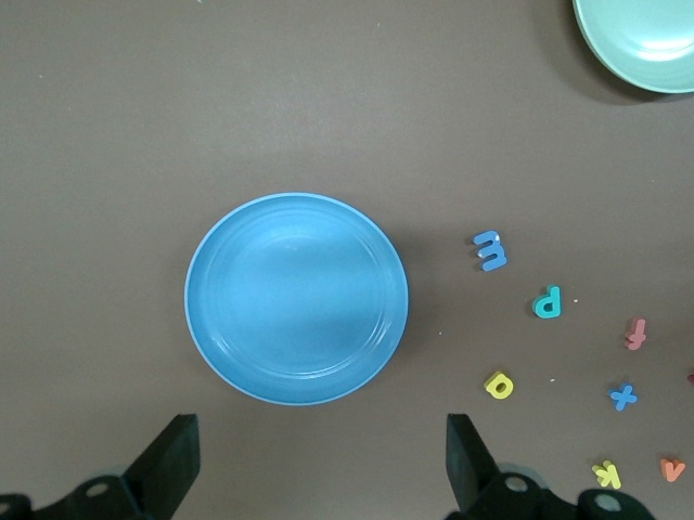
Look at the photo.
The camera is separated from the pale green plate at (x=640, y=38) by 0.36 meters.
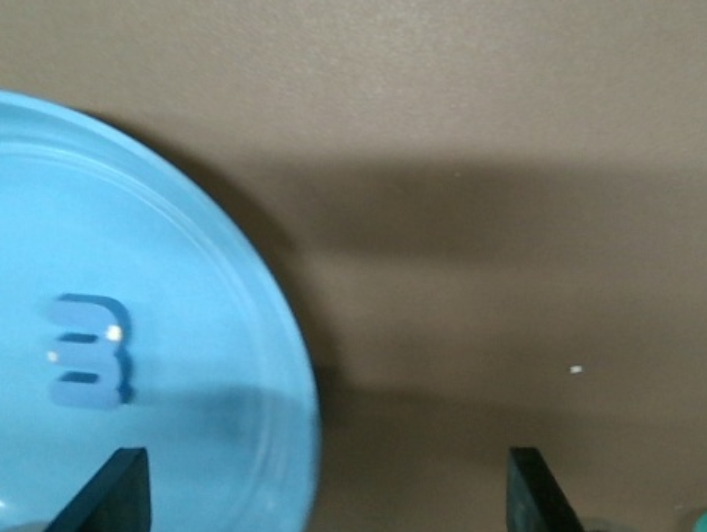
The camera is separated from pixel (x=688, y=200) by 0.18 meters.
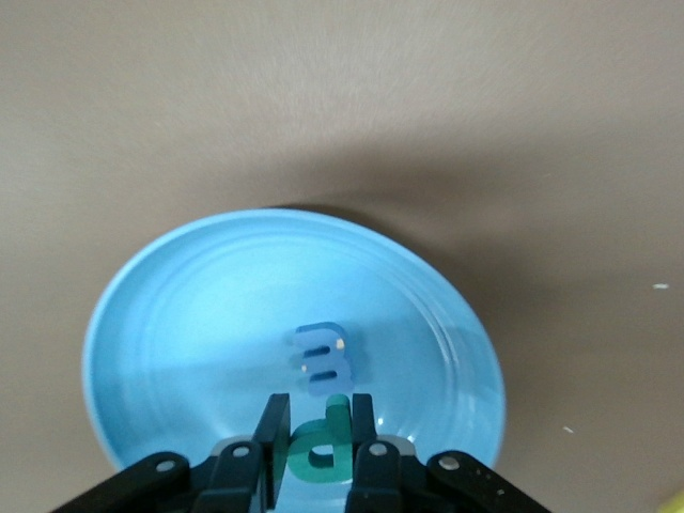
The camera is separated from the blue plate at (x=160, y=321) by 0.20 meters.
